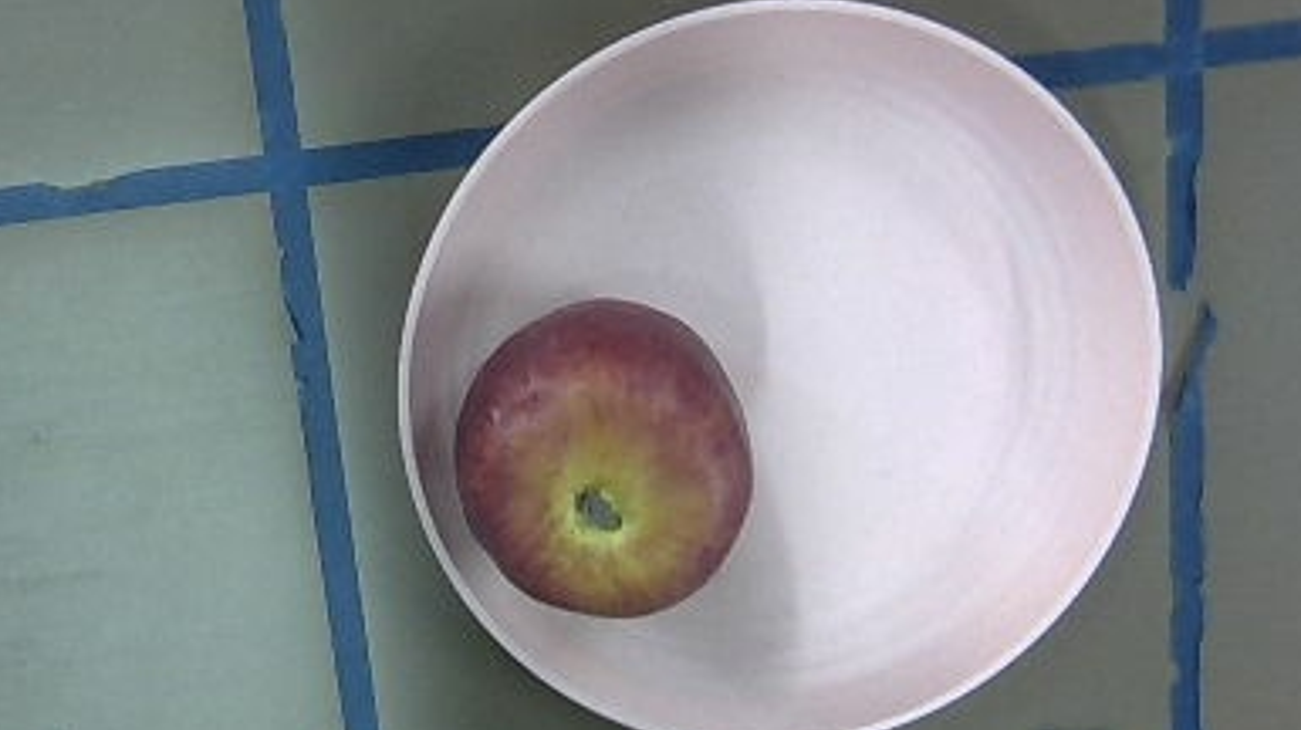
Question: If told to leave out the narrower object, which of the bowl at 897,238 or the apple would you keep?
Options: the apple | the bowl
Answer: the bowl

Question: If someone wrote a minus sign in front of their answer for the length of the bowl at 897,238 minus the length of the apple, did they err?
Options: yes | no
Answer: yes

